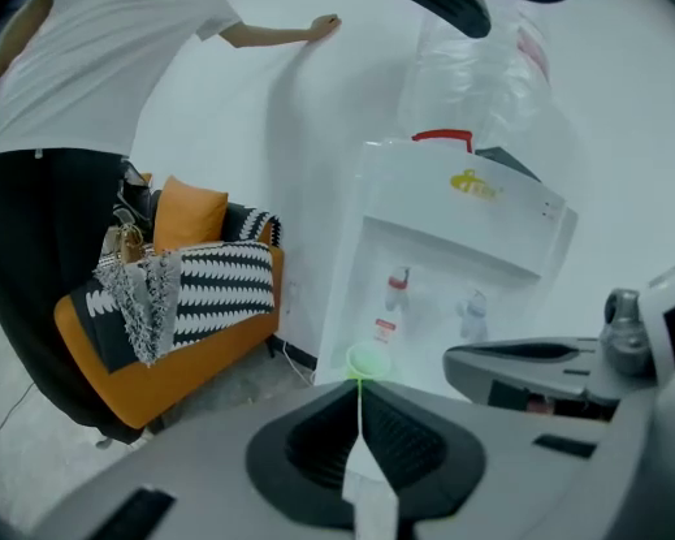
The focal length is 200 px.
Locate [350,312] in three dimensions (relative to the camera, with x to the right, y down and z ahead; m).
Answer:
(0.021, 0.071, 0.315)

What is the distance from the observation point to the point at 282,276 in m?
0.796

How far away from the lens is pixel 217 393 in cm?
67.3

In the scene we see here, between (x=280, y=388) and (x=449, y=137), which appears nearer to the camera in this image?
(x=449, y=137)

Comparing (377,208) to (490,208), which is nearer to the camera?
(490,208)

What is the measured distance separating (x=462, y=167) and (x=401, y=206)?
0.085 metres

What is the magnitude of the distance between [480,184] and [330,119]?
0.583m

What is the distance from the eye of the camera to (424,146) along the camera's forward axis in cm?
19.7

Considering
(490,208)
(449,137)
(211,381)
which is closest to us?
(490,208)

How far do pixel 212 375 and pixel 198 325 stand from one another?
0.270m

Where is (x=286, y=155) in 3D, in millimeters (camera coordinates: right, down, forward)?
(-192, -420, 669)

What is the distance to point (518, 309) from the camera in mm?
202

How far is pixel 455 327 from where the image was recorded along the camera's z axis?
10.13 inches

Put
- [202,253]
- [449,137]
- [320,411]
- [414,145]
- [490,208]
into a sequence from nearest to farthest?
[320,411] < [490,208] < [414,145] < [449,137] < [202,253]

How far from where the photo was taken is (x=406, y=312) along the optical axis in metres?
0.290

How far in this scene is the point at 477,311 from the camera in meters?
0.198

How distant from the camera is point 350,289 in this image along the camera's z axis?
0.973 ft

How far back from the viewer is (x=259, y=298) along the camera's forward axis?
609 mm

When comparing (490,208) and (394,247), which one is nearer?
(490,208)

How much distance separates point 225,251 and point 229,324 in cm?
20.8

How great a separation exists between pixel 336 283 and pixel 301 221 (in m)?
0.467

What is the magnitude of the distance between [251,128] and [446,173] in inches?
34.25

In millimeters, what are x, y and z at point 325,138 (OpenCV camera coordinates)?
(-47, -432, 587)
